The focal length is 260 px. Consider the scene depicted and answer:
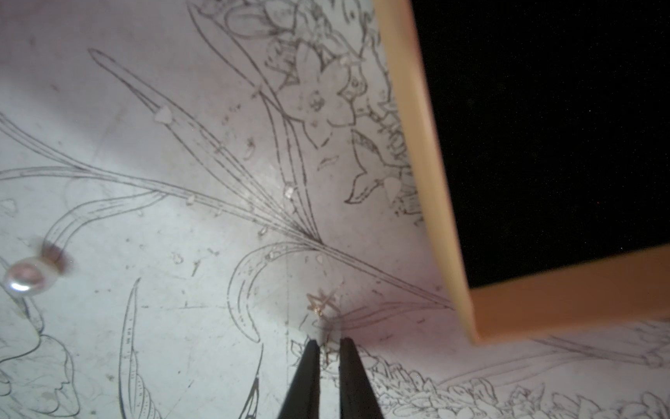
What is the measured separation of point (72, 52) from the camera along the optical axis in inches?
2.83

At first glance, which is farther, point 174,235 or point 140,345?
point 140,345

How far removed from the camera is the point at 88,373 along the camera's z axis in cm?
12.6

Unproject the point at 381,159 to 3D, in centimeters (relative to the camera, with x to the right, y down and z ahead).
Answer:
(1.3, -1.3, 7.5)

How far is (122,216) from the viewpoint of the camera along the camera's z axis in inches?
3.56

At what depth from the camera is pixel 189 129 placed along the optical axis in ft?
0.252

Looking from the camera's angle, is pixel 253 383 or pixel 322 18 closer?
pixel 322 18

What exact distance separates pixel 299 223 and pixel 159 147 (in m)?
0.049

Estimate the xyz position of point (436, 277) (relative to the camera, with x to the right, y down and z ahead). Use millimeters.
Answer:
(33, 21, 87)

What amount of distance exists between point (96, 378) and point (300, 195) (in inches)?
5.56

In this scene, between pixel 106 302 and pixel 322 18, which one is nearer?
pixel 322 18

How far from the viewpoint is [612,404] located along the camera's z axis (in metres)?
0.100

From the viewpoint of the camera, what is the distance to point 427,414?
11.1 cm

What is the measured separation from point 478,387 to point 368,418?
6.4cm

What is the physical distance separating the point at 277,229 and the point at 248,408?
9.1 centimetres

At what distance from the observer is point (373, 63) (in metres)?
0.066

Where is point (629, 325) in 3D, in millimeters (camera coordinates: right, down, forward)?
(94, 34, 87)

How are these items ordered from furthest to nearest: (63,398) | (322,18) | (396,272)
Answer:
(63,398)
(396,272)
(322,18)

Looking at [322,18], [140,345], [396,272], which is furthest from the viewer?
[140,345]

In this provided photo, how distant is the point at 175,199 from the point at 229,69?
44mm

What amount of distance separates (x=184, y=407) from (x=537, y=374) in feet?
0.505

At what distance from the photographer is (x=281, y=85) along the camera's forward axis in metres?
0.070

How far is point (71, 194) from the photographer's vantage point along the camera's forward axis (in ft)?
0.293
